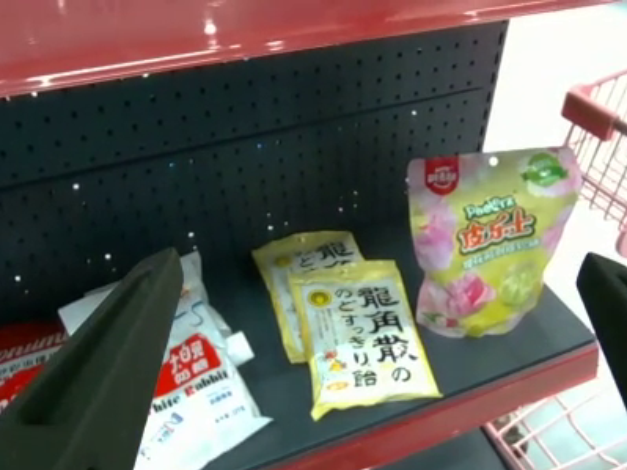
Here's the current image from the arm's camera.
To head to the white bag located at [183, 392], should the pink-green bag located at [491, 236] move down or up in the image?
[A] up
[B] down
B
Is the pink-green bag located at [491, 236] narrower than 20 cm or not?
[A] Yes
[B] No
A
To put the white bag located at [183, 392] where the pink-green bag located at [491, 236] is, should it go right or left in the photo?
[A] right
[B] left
A
